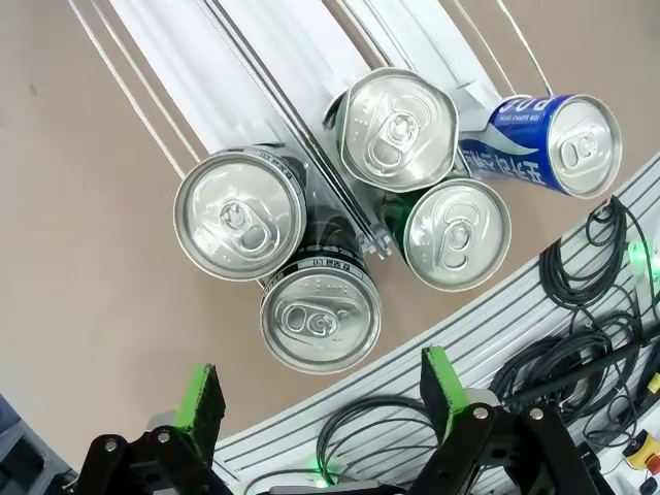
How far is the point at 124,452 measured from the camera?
0.089 metres

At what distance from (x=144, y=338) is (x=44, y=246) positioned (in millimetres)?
141

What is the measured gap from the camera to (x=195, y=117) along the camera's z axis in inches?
10.37

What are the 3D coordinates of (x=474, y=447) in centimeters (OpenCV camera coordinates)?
(4.0, 5.4, 8.8)

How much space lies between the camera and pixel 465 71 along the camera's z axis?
0.256 meters

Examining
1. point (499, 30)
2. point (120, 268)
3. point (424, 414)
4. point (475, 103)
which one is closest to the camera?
point (475, 103)

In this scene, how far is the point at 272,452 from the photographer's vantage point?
0.557 meters

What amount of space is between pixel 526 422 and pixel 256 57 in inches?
10.92

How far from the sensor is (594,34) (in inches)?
9.84

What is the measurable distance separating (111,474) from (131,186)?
0.261 metres

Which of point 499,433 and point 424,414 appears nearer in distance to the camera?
point 499,433

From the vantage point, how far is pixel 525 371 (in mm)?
515

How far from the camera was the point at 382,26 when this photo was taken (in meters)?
0.247

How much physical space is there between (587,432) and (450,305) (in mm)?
588

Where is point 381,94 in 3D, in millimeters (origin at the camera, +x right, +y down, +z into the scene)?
(21, -63, 139)

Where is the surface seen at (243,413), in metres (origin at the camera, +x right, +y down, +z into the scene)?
(-0.088, 0.167, 0.357)

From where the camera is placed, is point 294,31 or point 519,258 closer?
point 294,31

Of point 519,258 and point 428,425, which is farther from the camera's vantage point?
point 428,425

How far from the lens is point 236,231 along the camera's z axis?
0.486ft

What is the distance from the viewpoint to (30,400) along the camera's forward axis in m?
0.362

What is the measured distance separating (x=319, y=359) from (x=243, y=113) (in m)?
0.191

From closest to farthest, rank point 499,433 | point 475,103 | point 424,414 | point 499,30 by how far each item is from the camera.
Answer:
1. point 499,433
2. point 475,103
3. point 499,30
4. point 424,414

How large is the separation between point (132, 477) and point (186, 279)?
236 millimetres
